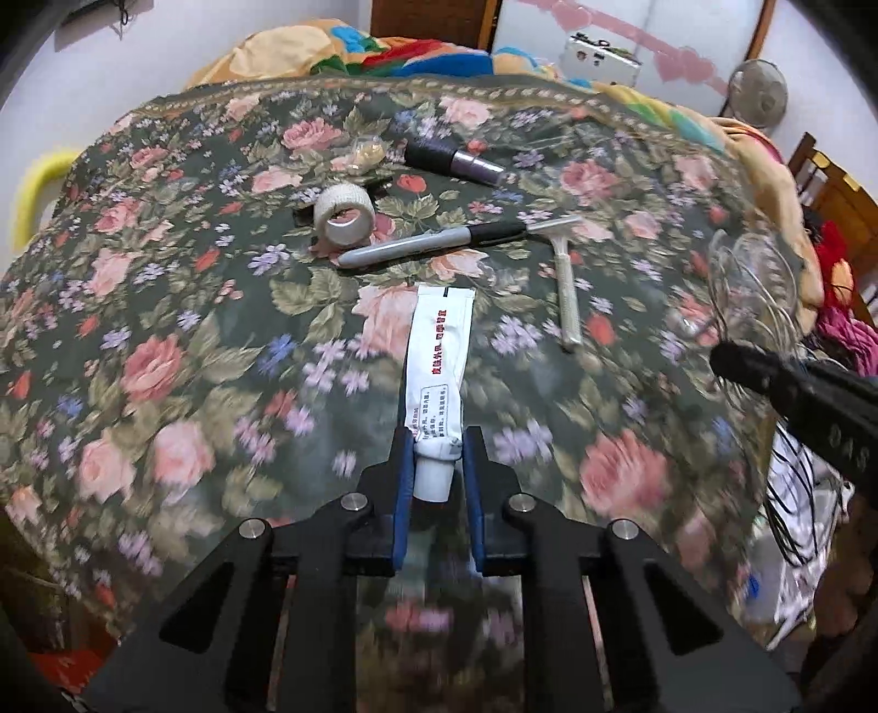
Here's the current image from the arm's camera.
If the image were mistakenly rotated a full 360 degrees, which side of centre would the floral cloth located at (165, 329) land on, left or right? left
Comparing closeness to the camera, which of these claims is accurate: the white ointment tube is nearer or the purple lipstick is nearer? the white ointment tube is nearer
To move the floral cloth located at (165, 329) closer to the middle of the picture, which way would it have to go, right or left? right
